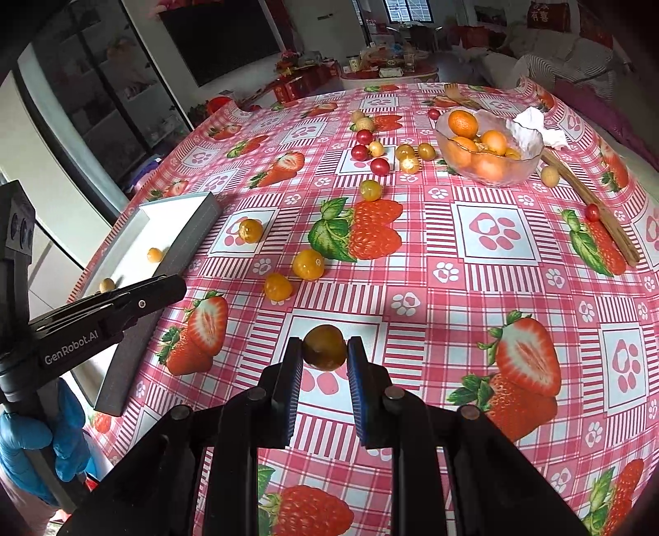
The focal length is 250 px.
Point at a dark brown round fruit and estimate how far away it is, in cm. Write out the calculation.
Pixel: (323, 345)
Endpoints: (324, 324), (324, 370)
Size in the image = 370 − 324 = 46 px
Actual size ≈ 2.2 cm
Distance = focal length × actual size / size in the image = 250 × 2.2 / 46 = 12.0 cm
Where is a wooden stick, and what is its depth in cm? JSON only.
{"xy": [452, 90], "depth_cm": 34.9}
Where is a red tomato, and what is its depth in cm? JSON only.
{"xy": [381, 168], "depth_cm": 24.4}
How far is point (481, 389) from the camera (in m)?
0.12
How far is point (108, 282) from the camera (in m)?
0.27
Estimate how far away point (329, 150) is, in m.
0.32
